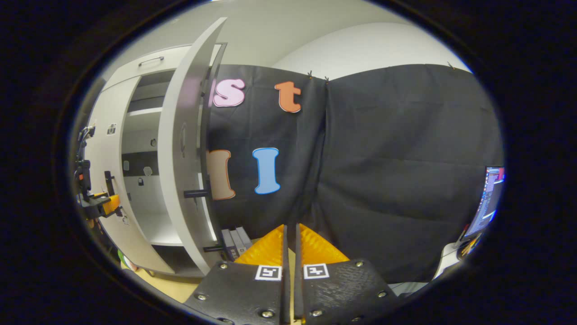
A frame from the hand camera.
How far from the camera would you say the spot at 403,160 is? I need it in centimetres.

55.9 centimetres

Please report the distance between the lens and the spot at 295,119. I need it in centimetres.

94.8 centimetres

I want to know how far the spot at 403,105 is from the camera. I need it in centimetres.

53.8 centimetres

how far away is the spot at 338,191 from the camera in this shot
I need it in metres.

0.905 metres

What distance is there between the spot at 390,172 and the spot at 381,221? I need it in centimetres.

31.6 centimetres

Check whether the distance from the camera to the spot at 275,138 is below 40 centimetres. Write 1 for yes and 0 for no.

0

